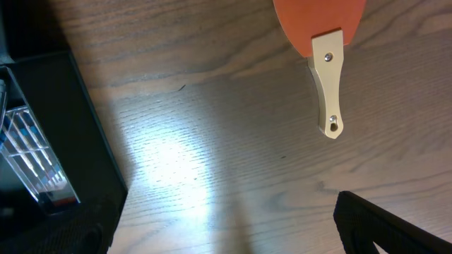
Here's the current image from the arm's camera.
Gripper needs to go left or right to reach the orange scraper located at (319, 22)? right
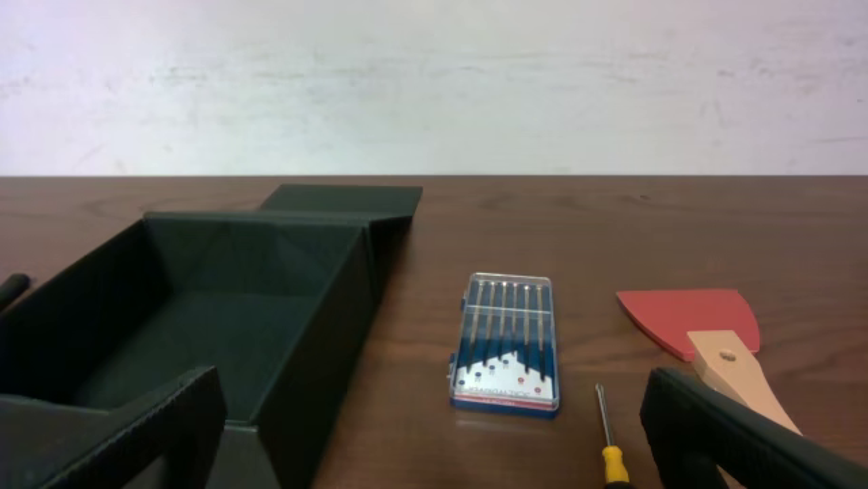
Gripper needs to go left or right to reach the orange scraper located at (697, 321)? right
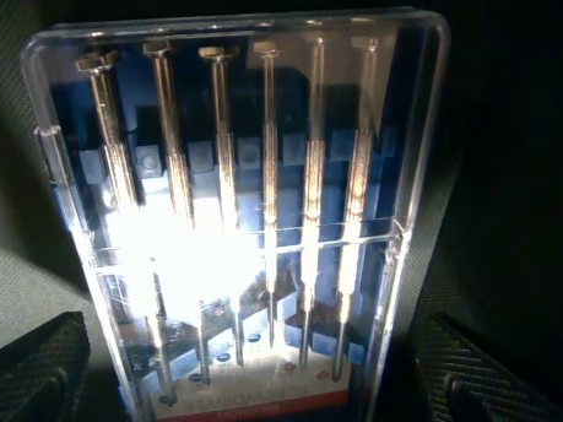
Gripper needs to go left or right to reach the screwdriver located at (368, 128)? right
